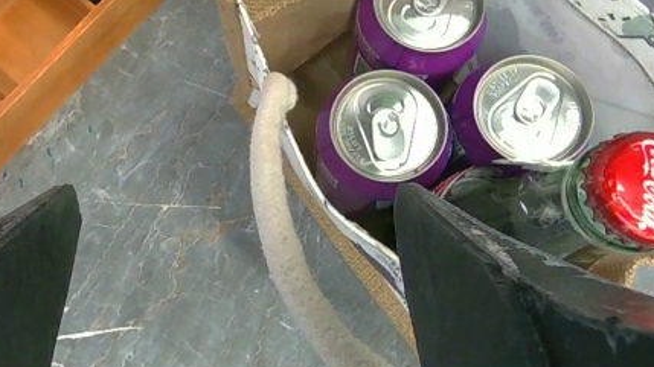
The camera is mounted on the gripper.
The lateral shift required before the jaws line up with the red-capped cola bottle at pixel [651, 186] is 0.10 meters right.
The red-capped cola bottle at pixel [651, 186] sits 0.13 meters from the camera.
